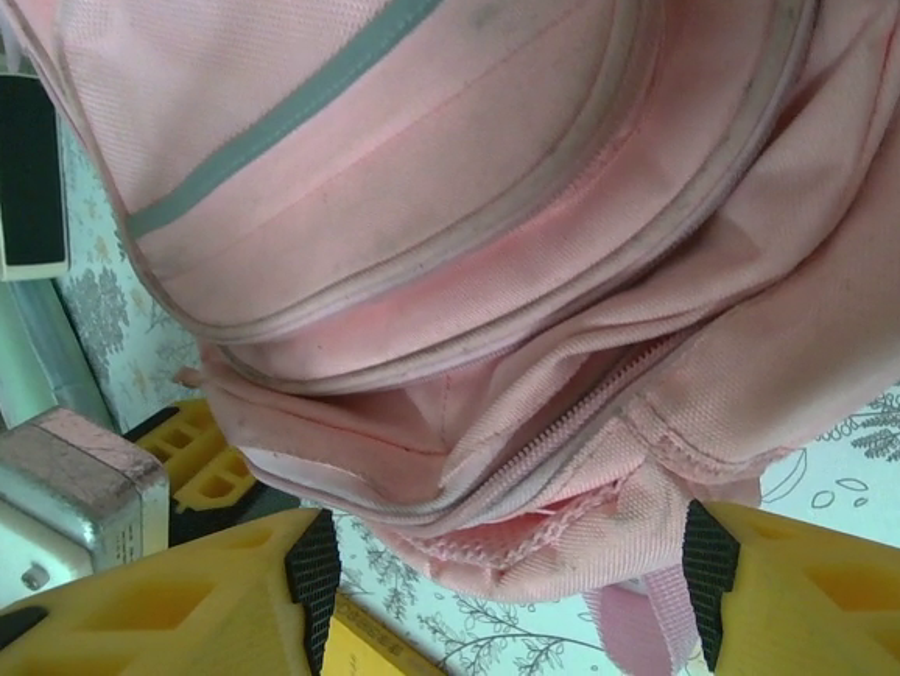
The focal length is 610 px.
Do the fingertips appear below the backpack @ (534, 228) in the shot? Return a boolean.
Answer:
True
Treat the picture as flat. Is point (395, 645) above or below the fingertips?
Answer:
Below
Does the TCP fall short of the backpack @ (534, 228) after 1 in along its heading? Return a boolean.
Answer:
True
